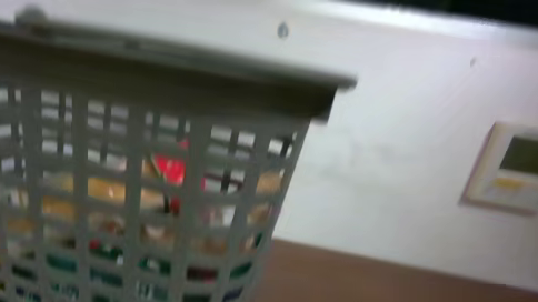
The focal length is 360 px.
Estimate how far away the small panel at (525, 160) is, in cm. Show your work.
Real span ≈ 12.9 cm
Opposite edges: (518, 209), (530, 127)
Span in the image = √((530 − 518)² + (209 − 127)²) = 83 px
Distance = focal length × real span ÷ span in the image = 360 × 12.9 ÷ 83 = 56.0 cm
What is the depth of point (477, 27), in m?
0.497
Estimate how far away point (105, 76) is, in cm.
18.2
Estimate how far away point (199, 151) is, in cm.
19.4
